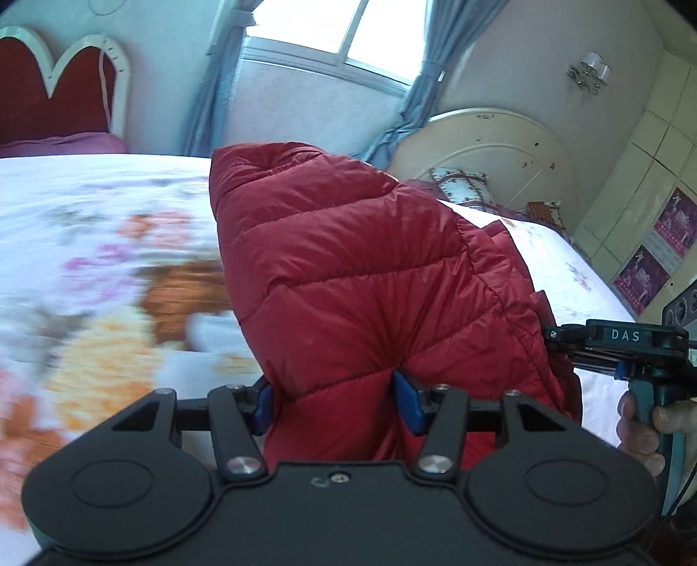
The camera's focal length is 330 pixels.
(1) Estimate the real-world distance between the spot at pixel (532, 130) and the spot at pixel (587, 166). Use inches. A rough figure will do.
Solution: 31 in
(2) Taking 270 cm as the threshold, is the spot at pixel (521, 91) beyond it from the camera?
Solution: no
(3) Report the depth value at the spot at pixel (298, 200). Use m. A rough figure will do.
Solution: 0.17 m
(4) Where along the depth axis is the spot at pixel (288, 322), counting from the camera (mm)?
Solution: 139 mm
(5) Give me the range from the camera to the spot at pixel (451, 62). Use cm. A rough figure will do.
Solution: 112 cm
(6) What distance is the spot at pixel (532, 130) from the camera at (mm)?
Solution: 1452 mm
